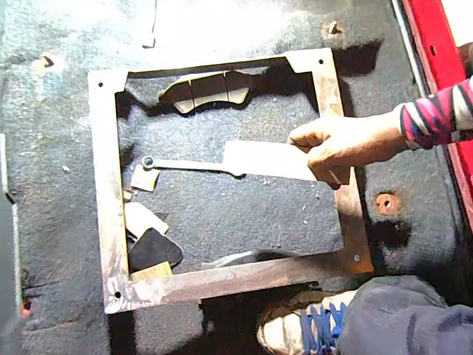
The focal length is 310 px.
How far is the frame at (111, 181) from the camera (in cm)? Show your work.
Edge pixels: (98, 211), (354, 170)
True size ≈ 40.2 cm
Apparent size = √((354 − 98)² + (211 − 170)²) = 259 px
Depth = focal length × true size ÷ apparent size = 310 × 40.2 ÷ 259 = 48.1 cm
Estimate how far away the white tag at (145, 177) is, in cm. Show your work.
Edge pixels: (132, 175), (156, 182)
True size ≈ 4.4 cm
Apparent size = √((156 − 132)² + (182 − 175)²) = 25 px
Depth = focal length × true size ÷ apparent size = 310 × 4.4 ÷ 25 = 54.6 cm
